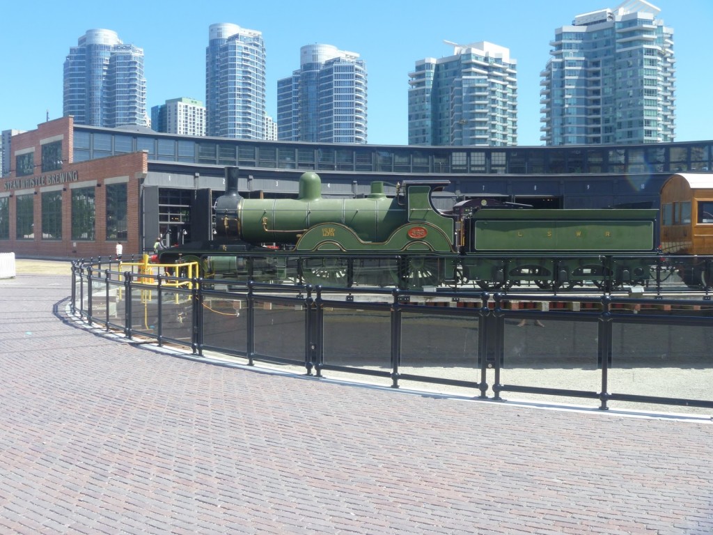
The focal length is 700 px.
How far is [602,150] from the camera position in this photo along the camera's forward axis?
152 feet

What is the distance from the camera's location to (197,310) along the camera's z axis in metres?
11.4

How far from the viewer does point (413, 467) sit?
5.95m

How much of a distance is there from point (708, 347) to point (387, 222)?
12606 mm

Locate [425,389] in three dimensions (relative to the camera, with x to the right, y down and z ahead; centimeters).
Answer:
(92, 162, 922)

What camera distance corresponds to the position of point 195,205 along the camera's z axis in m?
22.0

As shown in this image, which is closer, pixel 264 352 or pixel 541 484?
pixel 541 484

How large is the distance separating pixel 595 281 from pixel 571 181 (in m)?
27.7

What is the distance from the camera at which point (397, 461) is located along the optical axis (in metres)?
6.09

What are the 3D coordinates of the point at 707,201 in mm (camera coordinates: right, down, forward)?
(10760, -2019, 21391)

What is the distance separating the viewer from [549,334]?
8.52m

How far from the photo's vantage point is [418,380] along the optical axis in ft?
29.3

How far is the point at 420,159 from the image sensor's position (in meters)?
48.3

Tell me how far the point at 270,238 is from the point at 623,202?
31137mm

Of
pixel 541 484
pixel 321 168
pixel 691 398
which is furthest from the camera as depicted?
pixel 321 168

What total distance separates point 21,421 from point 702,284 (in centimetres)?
1743

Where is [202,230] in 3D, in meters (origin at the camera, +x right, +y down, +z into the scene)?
(-4.74, -1.12, 21.41)

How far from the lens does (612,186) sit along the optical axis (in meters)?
45.4

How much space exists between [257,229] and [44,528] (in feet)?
52.7

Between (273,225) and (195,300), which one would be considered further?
(273,225)

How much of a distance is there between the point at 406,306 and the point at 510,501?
411 centimetres

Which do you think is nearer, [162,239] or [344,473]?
[344,473]

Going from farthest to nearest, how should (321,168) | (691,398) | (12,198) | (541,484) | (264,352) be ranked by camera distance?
1. (12,198)
2. (321,168)
3. (264,352)
4. (691,398)
5. (541,484)
